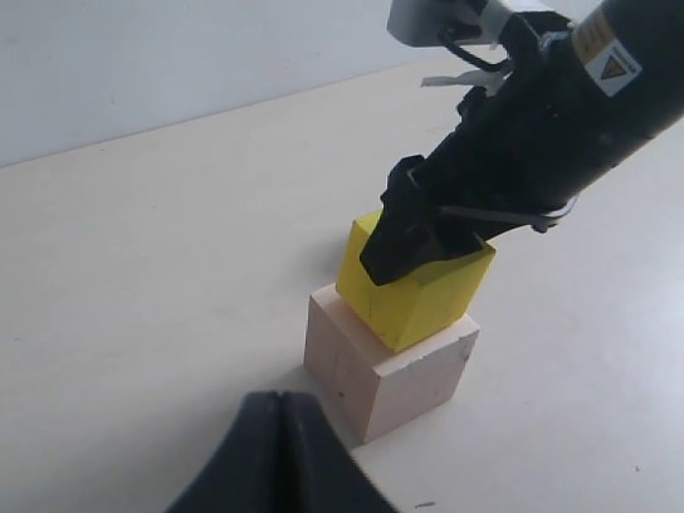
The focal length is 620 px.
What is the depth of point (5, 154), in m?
0.619
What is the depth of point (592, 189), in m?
0.636
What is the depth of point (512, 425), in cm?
43.8
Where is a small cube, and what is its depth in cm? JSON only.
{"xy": [384, 389], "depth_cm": 38.0}
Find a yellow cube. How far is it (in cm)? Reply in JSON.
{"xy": [405, 311], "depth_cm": 34.3}
